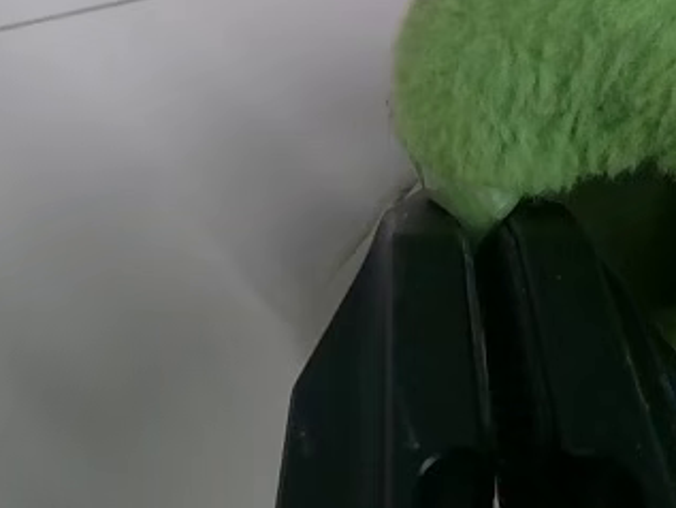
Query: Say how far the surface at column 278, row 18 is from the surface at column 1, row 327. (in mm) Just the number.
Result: 127
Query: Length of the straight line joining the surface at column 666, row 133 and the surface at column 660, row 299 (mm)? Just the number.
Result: 19
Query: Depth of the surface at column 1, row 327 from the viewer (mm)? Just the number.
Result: 189
